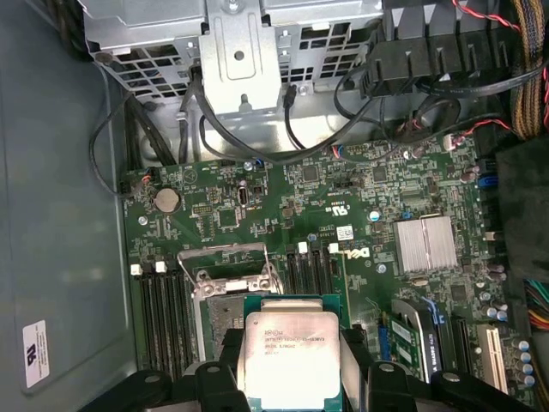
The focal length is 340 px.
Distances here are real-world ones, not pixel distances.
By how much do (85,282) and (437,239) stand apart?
0.26 meters

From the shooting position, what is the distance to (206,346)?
0.917 feet

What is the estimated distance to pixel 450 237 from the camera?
27.3cm

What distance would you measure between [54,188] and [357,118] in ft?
0.73

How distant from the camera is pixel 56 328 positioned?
0.633 ft

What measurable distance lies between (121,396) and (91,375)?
0.16 meters

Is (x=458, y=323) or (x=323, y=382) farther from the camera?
(x=458, y=323)

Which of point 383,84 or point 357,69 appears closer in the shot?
point 383,84

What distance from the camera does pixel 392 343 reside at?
0.26 m

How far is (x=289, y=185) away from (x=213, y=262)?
0.298ft

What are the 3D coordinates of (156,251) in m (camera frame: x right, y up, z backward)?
(-0.098, -0.035, -0.287)

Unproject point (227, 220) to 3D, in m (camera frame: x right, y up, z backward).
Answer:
(-0.038, -0.009, -0.288)

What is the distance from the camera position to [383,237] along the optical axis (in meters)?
0.28

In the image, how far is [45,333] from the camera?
18.4 centimetres

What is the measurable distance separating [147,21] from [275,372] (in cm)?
21.9

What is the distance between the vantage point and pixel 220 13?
21.5cm

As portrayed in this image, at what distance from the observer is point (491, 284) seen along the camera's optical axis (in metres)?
0.28

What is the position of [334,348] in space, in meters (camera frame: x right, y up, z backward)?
(0.028, -0.063, -0.153)

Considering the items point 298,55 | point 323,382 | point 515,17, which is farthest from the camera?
point 298,55

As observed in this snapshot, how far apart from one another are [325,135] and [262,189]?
7.7cm

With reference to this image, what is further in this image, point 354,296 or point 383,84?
point 354,296

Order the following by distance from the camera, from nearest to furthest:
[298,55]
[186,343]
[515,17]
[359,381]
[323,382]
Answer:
[359,381] < [323,382] < [515,17] < [298,55] < [186,343]

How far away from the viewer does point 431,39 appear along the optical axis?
218 millimetres
